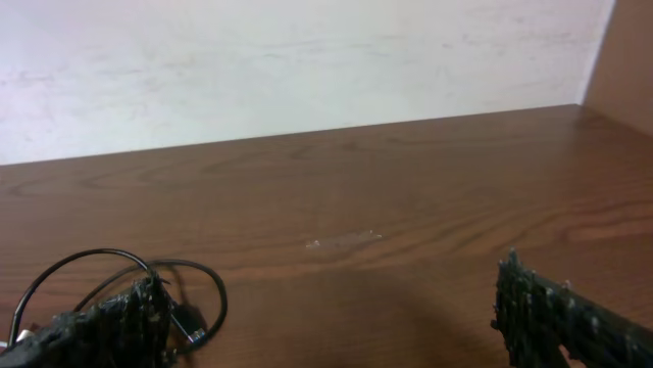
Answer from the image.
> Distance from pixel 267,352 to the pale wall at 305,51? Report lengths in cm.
45.1
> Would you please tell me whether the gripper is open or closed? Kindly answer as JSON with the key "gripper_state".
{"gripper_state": "open"}
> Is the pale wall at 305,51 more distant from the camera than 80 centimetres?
No
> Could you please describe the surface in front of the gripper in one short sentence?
It is a brown wood-grain surface, like a tabletop.
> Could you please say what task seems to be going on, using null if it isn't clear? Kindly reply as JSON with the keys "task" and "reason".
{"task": null, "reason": "The gripper is not visibly holding anything, and a black cable lies near its left finger, but no particular task is clear."}
